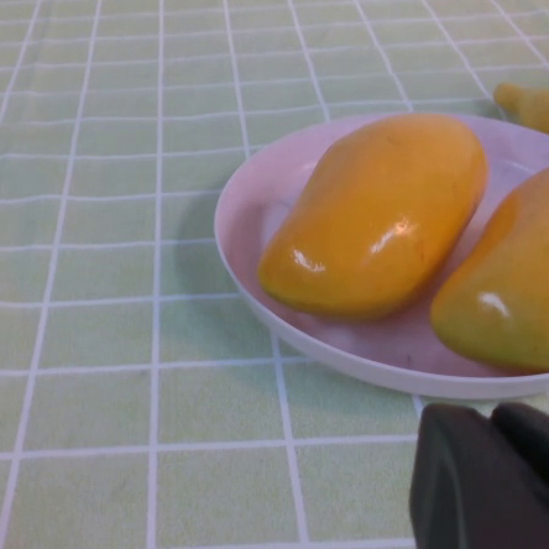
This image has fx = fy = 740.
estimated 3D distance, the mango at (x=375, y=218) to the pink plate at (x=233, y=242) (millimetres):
77
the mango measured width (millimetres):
64
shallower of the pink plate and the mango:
mango
